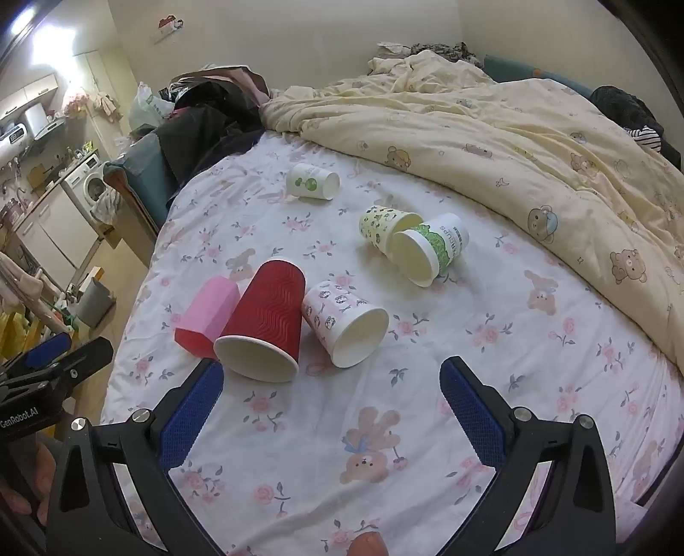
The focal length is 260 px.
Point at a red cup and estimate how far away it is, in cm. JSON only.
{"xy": [265, 325], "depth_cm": 23.0}
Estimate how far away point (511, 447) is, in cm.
5.2
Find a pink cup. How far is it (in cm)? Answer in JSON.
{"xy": [207, 317], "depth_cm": 27.1}
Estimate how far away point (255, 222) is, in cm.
45.6
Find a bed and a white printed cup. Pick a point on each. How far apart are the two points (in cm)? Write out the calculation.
Bed: at (299, 449), depth ≈ 21.4 cm
White printed cup: at (342, 321), depth ≈ 22.8 cm
Gap in the image plane ≈ 13.1 cm
Depth gap = 22.8 − 21.4 = 1.4 cm
Total distance = √(gap in the image plane² + depth gap²) = √(13.1² + 1.4²) = 13.2 cm
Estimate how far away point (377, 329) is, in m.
0.26
